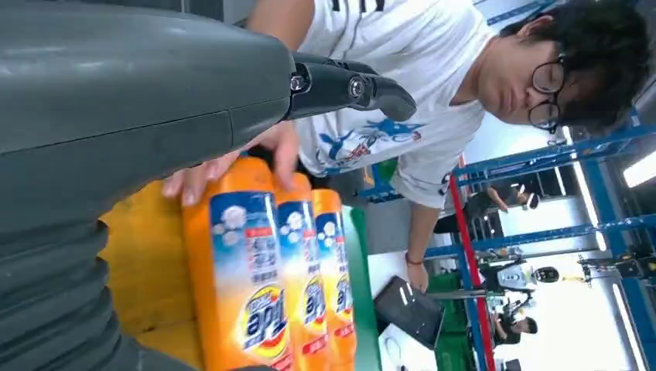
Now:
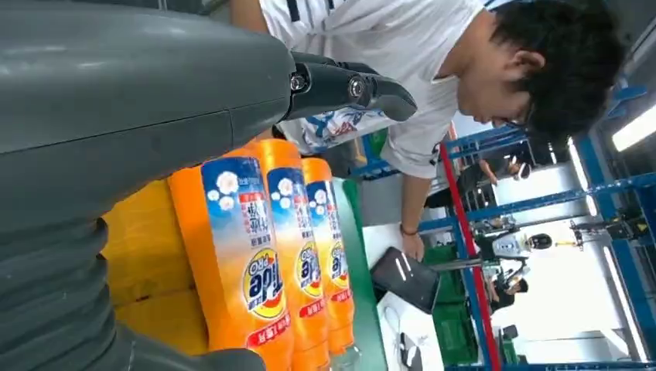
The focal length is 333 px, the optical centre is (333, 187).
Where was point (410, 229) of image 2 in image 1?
[416, 259]
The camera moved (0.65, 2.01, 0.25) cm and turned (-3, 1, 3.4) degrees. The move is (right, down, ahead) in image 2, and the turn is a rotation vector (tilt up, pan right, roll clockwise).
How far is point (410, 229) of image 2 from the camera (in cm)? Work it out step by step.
Same point in image 1: (416, 259)
Lens distortion: small
Corrected for the turn = (416, 259) rotated by (3, -1, -3.4) degrees = (413, 236)
Disparity in y = 236 − 229 = 7 px, too small to triangulate
Depth by eye ≈ 108.2 cm
